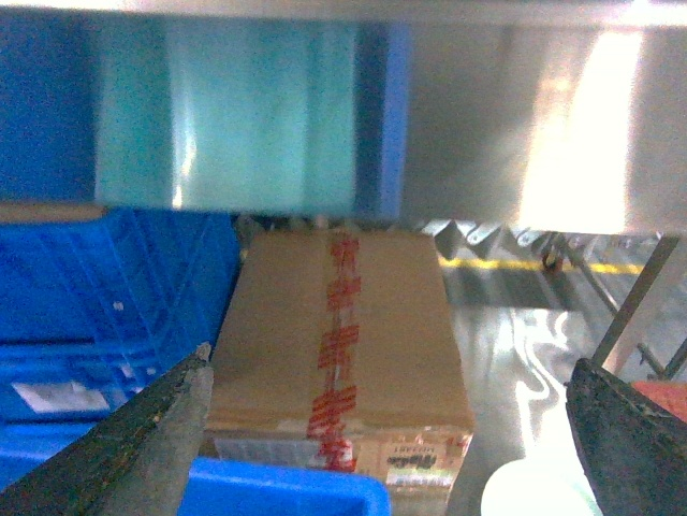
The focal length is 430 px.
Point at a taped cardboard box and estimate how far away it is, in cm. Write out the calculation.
Position in the image: (337, 359)
Endpoints: (223, 325), (460, 375)
Size in pixels = sqrt((460 - 223)^2 + (375 - 325)^2) = 242 px
Real size: about 37.8 cm
Distance from the camera = focal length * real size / size in pixels = 430 * 37.8 / 242 = 67.2 cm
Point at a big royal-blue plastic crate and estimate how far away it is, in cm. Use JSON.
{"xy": [111, 298], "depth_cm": 44.0}
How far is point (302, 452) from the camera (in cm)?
58.6
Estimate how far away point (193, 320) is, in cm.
60.0
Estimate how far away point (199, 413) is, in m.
0.090
